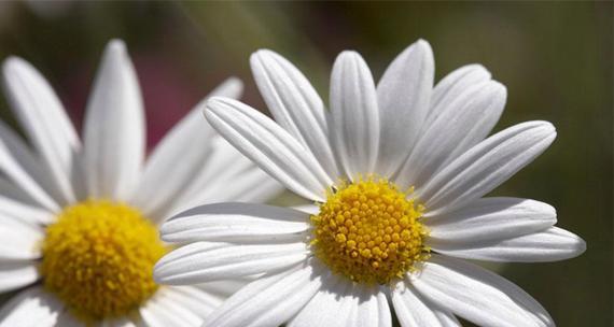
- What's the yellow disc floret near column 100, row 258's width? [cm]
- The estimated width of the yellow disc floret near column 100, row 258 is 1.2 centimetres.
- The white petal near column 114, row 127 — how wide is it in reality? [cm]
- The white petal near column 114, row 127 is roughly 0.6 centimetres across.
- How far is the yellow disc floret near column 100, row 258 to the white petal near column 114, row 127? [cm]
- In the real scene, the yellow disc floret near column 100, row 258 and the white petal near column 114, row 127 are separated by 1.7 centimetres, point to point.
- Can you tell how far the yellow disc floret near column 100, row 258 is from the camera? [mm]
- The range from the camera to the yellow disc floret near column 100, row 258 is 135 millimetres.
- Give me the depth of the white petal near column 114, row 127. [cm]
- The distance between the lens and the white petal near column 114, row 127 is 14.5 centimetres.
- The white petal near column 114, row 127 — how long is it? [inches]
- Tip to tip, the white petal near column 114, row 127 measures about 0.7 inches.
